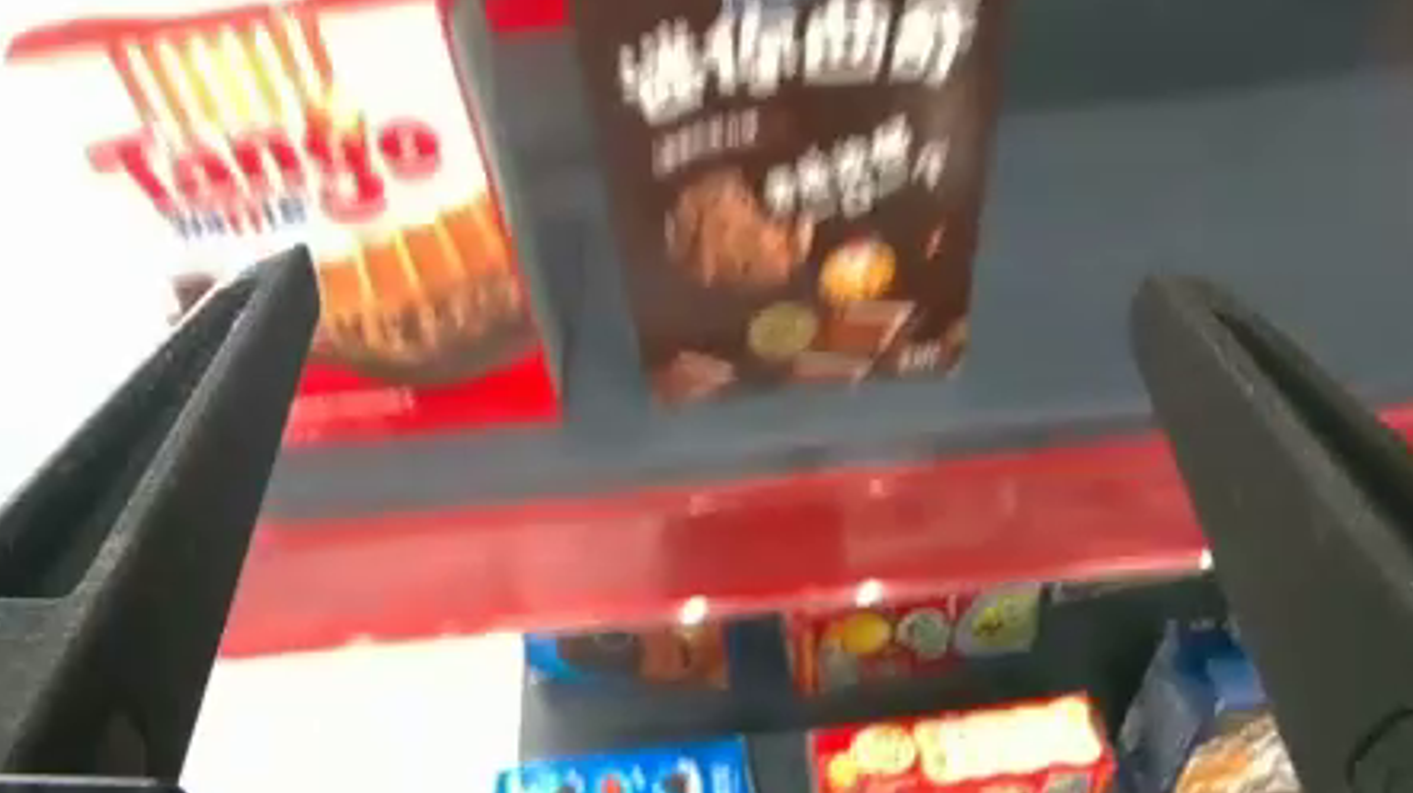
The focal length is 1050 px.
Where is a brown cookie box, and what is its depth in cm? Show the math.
Pixel: (791, 97)
Opposite edges: (598, 116), (995, 72)
Span in pixels = sqrt((995 - 598)**2 + (116 - 72)**2) = 399 px
Real span ~ 8.9 cm
Depth = focal length * real span / span in pixels = 1050 * 8.9 / 399 = 23.4 cm
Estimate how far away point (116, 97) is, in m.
0.229
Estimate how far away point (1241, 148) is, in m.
0.346
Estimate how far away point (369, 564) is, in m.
0.299
